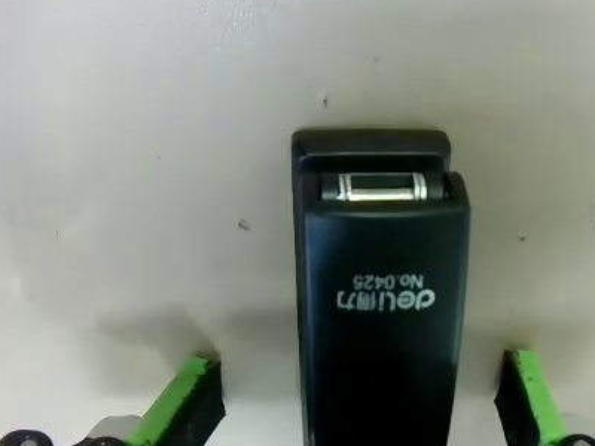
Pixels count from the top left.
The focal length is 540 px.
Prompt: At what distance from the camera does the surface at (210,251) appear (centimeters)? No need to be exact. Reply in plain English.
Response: The surface at (210,251) sits 12 cm from the camera.

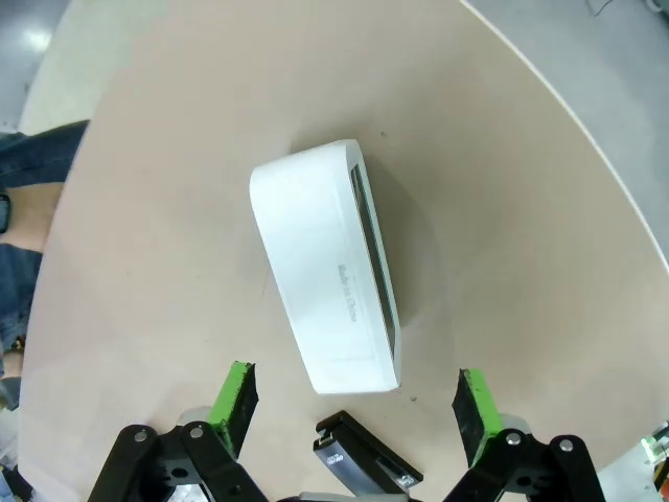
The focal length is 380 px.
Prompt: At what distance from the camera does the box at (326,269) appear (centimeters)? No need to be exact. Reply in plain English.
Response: The box at (326,269) sits 17 cm from the camera.

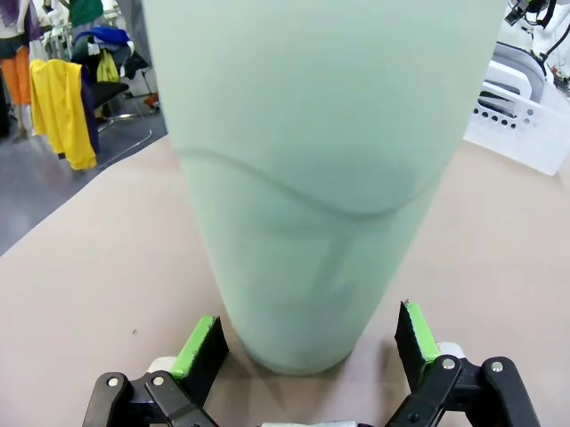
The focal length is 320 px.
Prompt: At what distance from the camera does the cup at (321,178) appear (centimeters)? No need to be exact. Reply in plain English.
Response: The cup at (321,178) sits 5 cm from the camera.

